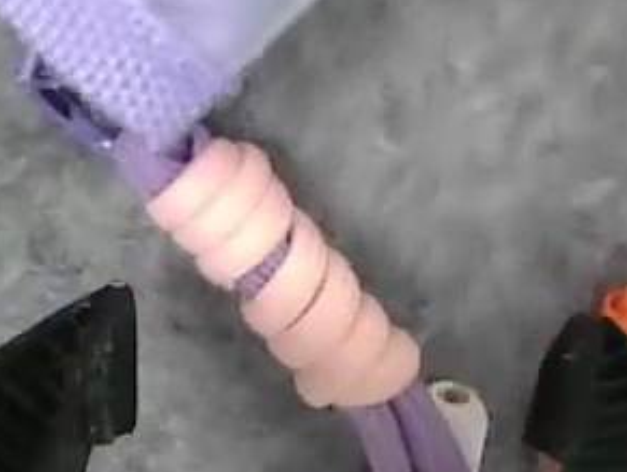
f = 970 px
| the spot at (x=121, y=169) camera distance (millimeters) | 128 |
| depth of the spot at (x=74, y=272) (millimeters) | 142 |
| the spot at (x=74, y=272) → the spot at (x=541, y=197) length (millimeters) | 68 |
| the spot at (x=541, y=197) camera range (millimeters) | 142 |
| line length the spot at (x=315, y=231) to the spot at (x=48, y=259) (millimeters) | 41 |
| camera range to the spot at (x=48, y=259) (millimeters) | 140 |
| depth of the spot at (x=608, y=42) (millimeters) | 133 |
